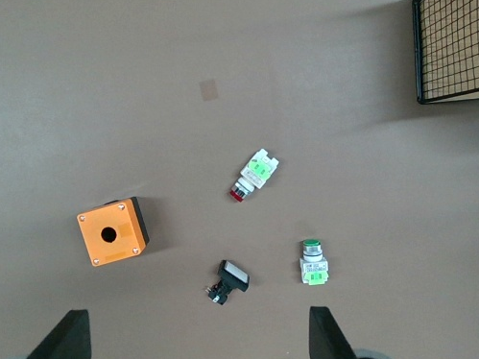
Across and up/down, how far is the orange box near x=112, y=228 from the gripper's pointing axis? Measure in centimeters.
14.8 cm left, 4.3 cm down

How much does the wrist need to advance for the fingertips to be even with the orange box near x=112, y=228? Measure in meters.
0.353 m

